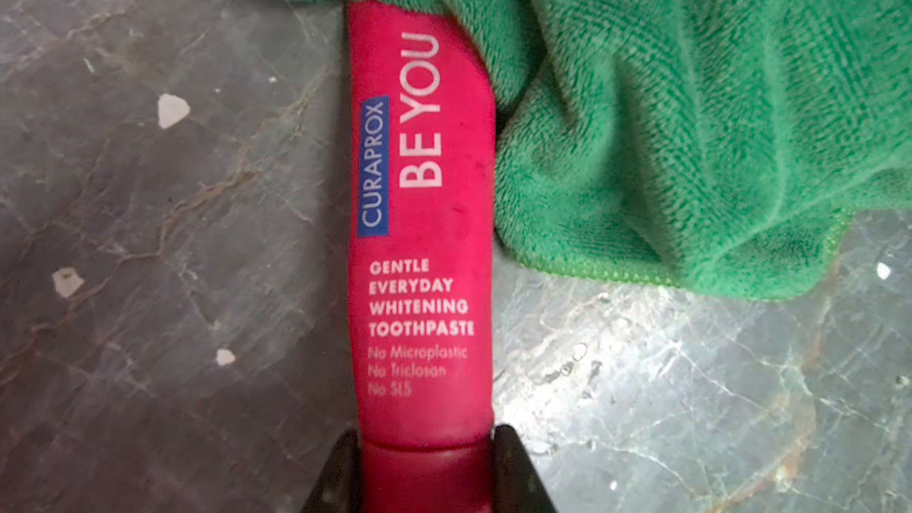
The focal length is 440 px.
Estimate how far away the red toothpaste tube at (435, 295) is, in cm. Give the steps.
True size ≈ 3.1 cm
Edge pixels: (349, 295), (490, 295)
Size in pixels = 490 − 349 = 141 px
Depth = focal length × true size / size in pixels = 440 × 3.1 / 141 = 9.7 cm
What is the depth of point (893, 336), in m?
0.135
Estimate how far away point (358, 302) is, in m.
0.095
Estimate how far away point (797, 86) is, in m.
0.085
